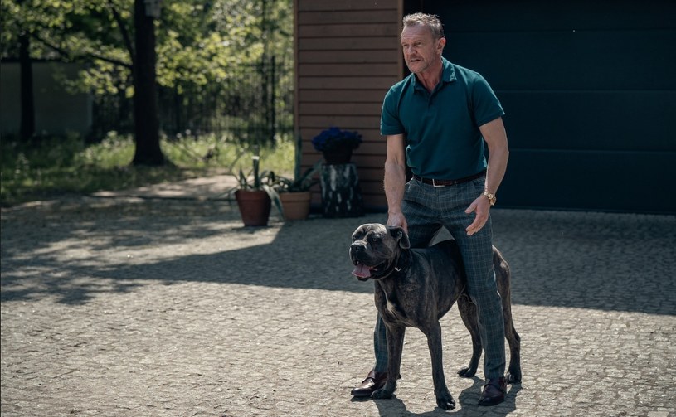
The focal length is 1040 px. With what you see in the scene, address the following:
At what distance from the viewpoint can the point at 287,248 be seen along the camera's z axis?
11.0m

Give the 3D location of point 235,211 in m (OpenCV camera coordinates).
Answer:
(-1.42, 0.05, 14.38)

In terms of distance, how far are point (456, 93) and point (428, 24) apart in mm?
371

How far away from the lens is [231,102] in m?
27.1

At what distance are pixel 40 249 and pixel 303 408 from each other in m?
6.55

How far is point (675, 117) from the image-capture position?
12430mm

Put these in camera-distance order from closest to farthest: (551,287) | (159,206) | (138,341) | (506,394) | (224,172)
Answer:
1. (506,394)
2. (138,341)
3. (551,287)
4. (159,206)
5. (224,172)

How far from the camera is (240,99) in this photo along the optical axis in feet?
88.9

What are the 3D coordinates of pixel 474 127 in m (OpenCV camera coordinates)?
(0.69, -0.41, 5.30)

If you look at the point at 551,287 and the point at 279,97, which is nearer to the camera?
the point at 551,287

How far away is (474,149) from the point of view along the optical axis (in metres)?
5.38

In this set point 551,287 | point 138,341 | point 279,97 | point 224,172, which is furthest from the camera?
point 279,97

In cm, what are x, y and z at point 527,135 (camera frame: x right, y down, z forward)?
(236, -91, 1301)

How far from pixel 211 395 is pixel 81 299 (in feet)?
10.4

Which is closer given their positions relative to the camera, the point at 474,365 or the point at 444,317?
the point at 474,365

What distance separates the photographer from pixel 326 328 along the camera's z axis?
734 centimetres

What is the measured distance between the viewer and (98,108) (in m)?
29.2

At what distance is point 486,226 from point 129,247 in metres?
6.69

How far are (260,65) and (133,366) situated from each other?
18.3 meters

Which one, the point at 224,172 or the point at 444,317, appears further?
the point at 224,172

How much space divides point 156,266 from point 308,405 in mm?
4852

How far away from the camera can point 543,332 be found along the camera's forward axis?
7.09 metres

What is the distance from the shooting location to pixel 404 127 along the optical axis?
5449 millimetres
